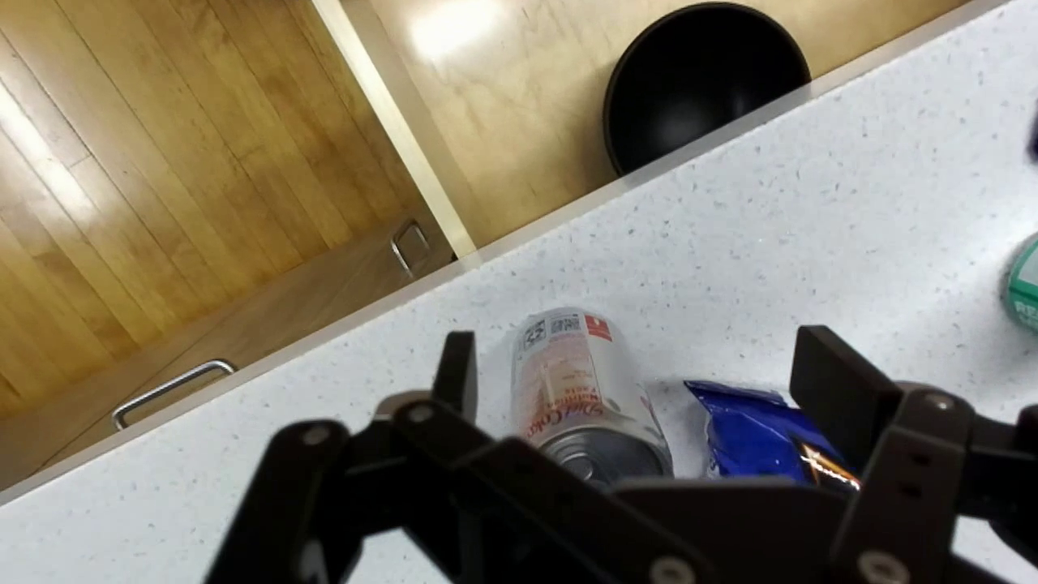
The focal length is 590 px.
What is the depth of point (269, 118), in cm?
108.7
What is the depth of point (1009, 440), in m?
0.113
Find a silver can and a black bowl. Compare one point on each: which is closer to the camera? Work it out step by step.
Silver can: pixel (581, 408), depth ≈ 20.0 cm
Black bowl: pixel (711, 62), depth ≈ 35.4 cm
Comparison: 20.0 < 35.4
Closer: silver can
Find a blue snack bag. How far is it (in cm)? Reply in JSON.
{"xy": [765, 440], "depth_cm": 25.7}
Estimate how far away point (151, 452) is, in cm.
30.3
